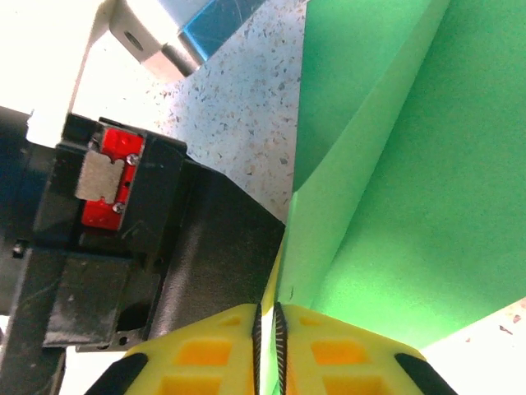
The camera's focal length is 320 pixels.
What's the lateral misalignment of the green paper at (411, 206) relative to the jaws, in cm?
Right 5.5 cm.
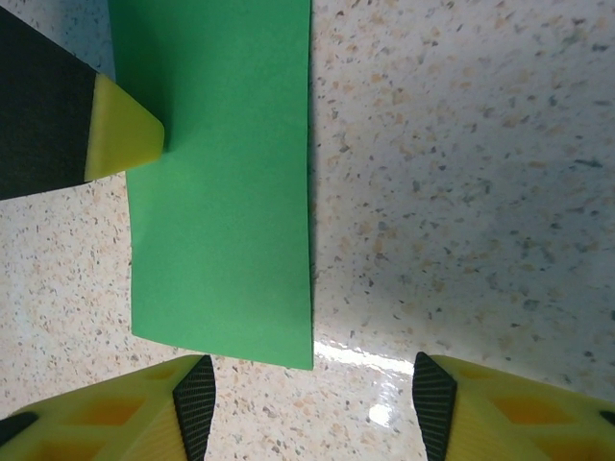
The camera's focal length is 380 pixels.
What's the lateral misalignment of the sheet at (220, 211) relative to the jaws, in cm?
Left 3.7 cm.
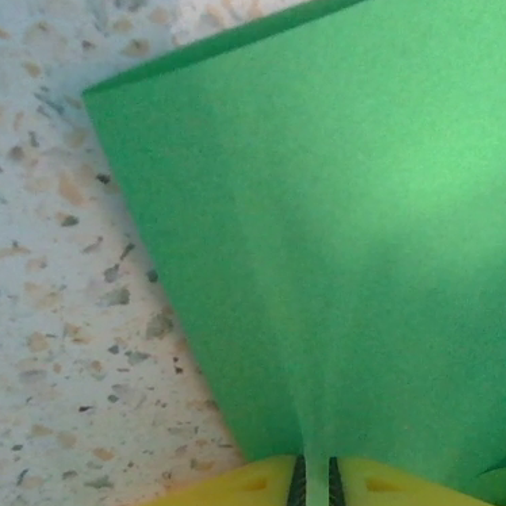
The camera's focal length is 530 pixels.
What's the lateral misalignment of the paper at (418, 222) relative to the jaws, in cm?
Right 1.5 cm.
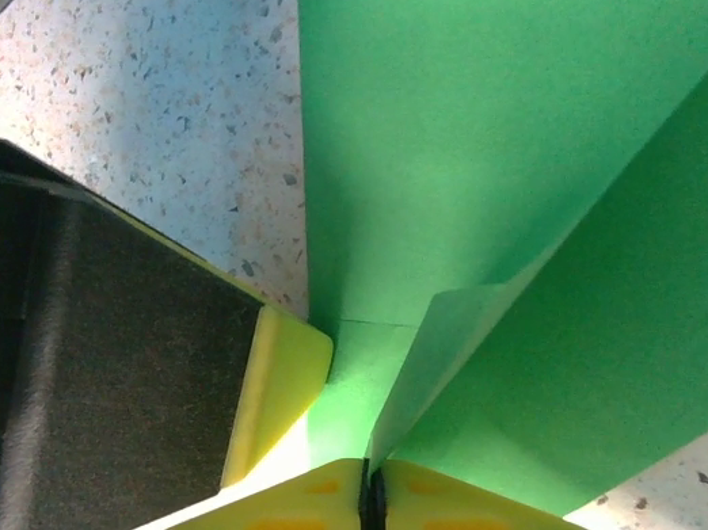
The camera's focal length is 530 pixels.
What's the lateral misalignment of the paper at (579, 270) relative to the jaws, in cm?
Right 3.7 cm.
